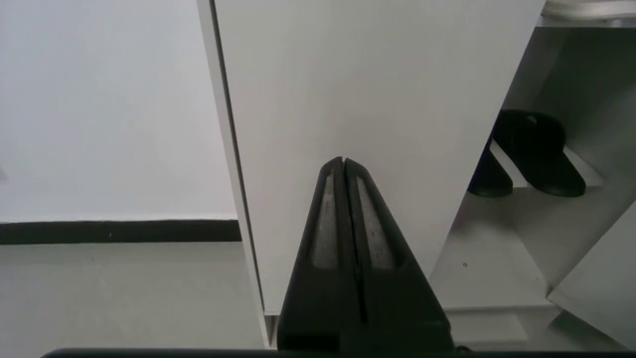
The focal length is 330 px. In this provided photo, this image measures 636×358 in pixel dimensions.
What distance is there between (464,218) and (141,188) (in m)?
0.624

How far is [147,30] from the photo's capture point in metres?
0.460

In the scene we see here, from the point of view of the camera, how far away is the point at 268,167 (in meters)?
0.281

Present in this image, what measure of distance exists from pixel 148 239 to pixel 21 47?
399mm

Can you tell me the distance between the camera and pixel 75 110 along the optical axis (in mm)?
536

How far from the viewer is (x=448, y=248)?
571mm

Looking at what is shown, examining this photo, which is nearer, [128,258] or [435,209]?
[435,209]

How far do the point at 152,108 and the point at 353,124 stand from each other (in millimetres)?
407

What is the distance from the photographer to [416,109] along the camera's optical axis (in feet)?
0.858

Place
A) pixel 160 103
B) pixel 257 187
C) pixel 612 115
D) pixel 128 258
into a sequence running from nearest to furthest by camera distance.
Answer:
pixel 257 187, pixel 612 115, pixel 160 103, pixel 128 258

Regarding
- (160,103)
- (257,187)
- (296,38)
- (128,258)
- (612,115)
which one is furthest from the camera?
(128,258)

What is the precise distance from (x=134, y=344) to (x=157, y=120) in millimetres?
382

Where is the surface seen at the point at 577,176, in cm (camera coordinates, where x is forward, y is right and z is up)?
(39.8, 32.0, 0.8)

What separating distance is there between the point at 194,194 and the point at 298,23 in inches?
19.83

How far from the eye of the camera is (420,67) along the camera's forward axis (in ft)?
0.788

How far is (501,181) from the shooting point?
38.9 cm

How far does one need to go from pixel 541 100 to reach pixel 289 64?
502 millimetres

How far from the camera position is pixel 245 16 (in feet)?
0.689

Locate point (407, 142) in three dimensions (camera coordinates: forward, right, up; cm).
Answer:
(28.1, 7.8, 3.5)

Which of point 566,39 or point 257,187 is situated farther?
point 566,39

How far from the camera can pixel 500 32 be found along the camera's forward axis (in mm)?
228

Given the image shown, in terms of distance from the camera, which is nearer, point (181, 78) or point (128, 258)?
point (181, 78)

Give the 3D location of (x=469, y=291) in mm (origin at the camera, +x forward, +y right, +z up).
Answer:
(513, 241, -172)
